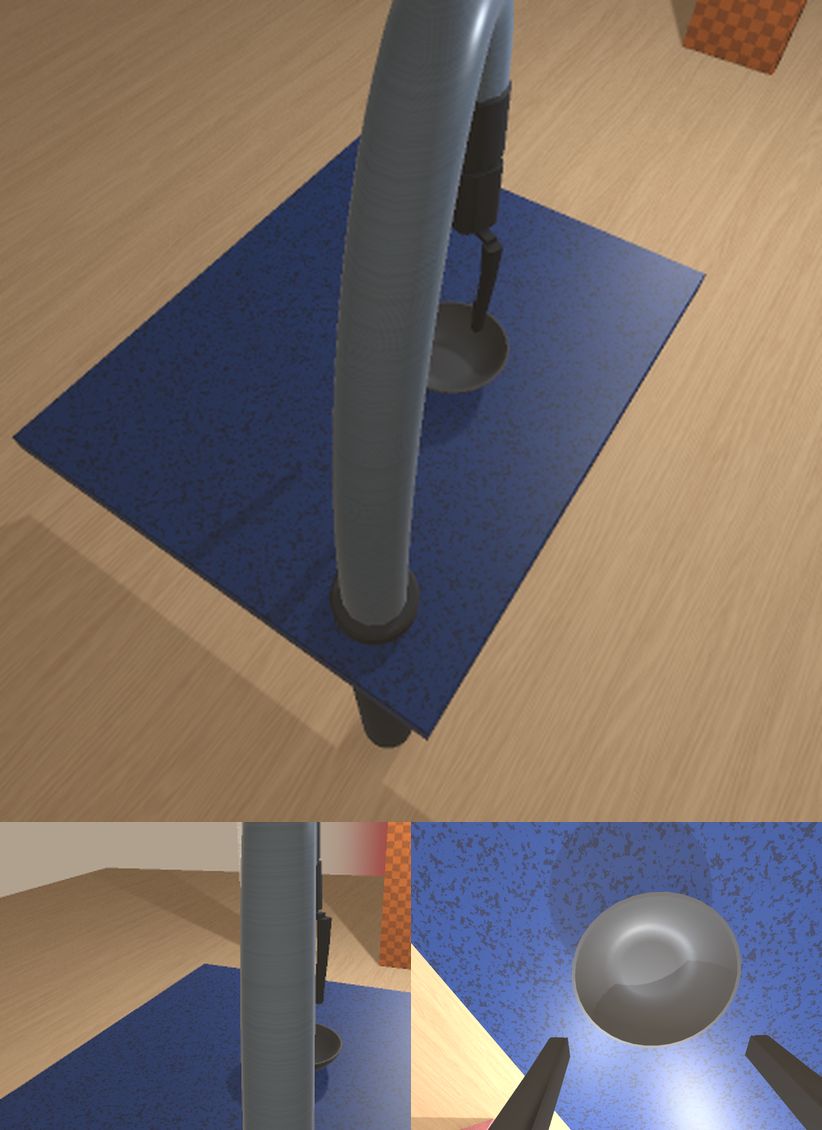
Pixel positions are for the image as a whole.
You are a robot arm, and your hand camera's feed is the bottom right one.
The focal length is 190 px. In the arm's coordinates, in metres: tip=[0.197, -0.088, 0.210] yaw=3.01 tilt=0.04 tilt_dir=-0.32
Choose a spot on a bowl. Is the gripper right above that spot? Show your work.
Bowl: pixel (656, 969)
Where the gripper would land: (639, 963)
Offset right in the picture ≈ 0.017 m
Offset up in the picture ≈ -0.007 m
Picture right, in the arm's axes = (cos(yaw), sin(yaw)) = (cos(3.01), sin(3.01)) = (-0.991, 0.131)
Picture up, in the arm's axes = (-sin(yaw), cos(yaw)) = (-0.131, -0.991)
Move = offset right × picture right + offset up × picture up = 0.017 × (-0.991, 0.131) + (-0.007) × (-0.131, -0.991) = (-0.016, 0.009) m
Goal = tip + move = (0.197, -0.088) + (-0.016, 0.009) = (0.181, -0.079) m
Distance to move = √((-0.016)² + 0.009²) = 0.018 m
Lined up (within 0.02 m)? 0.018 < 0.02, so yes
